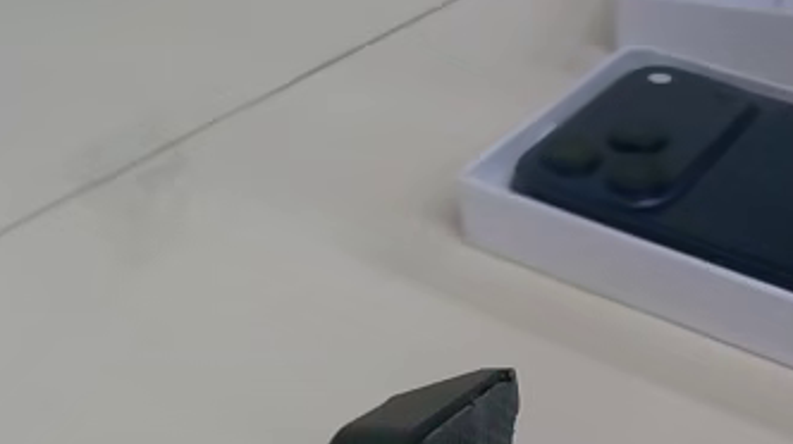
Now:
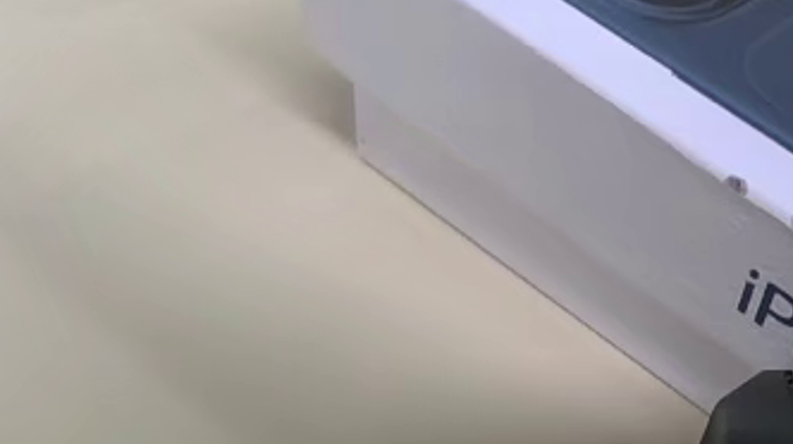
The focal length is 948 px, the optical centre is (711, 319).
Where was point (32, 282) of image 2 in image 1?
[321, 314]
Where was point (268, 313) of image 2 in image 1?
[457, 302]
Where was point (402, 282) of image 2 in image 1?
[523, 271]
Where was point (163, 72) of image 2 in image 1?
[327, 189]
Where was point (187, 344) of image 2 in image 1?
[421, 326]
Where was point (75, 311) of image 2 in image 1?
[353, 323]
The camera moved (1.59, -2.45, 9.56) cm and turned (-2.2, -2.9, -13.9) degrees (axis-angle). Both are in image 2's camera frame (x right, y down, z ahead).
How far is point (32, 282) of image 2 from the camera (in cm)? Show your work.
In image 1: (321, 314)
Lens distortion: too large to triangulate
Depth by eye ≈ 12.4 cm
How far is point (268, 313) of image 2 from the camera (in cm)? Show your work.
In image 1: (457, 302)
Lens distortion: small
Corrected for the turn = (457, 302) rotated by (2.2, 2.9, 13.9) degrees = (522, 212)
Disparity in x = 522 − 268 = 254 px
Pixels from centre = 522 − 711 = -189 px
Depth = (focal length × move right − pixels from centre × move ahead) ÷ disparity = (948 × 1.59 − (-189) × 9.56) ÷ 254 = (1507.32 − (-1806.84)) ÷ 254 = 3314.16 ÷ 254 = 13.0 cm
